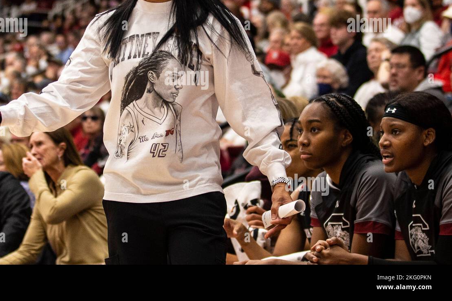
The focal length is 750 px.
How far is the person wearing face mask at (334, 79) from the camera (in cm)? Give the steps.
Endpoints: (330, 58), (330, 93)
Physical size ≈ 24.7 cm
Size in pixels = 93 − 58 = 35 px
Depth = focal length × physical size / size in pixels = 750 × 24.7 / 35 = 529.3 cm
